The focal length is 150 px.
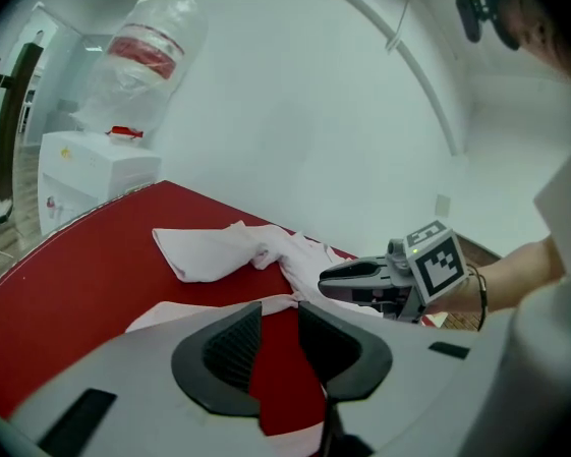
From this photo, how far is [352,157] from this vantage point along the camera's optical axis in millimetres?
700

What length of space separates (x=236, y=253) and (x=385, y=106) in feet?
3.408

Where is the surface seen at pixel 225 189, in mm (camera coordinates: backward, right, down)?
(-571, -236, -153)

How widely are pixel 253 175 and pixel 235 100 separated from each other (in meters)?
0.299

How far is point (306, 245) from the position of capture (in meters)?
0.606

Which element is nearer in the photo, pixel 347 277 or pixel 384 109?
pixel 347 277

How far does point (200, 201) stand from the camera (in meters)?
0.474

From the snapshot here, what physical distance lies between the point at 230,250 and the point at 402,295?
0.272 m

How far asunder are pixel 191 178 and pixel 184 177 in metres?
0.027

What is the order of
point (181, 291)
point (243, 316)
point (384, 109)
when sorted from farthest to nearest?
point (384, 109), point (181, 291), point (243, 316)

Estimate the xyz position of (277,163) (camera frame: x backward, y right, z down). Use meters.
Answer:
(-0.600, -0.032, -0.267)

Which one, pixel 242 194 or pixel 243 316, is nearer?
pixel 243 316

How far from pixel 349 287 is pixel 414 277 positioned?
3.24 inches

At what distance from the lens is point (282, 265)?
33.9cm

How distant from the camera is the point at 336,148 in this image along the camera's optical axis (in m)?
0.655

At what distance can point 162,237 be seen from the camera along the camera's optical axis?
0.208 meters

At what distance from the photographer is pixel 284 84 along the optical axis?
1.568 ft

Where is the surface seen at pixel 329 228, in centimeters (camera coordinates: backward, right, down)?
(-81.8, 23.7, 0.0)

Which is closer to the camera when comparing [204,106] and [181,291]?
[181,291]

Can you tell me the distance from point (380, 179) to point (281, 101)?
2.244 feet

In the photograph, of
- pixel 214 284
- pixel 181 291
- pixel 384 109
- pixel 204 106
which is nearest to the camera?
pixel 181 291

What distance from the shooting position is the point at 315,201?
0.725 meters

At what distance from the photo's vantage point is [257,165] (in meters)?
0.577
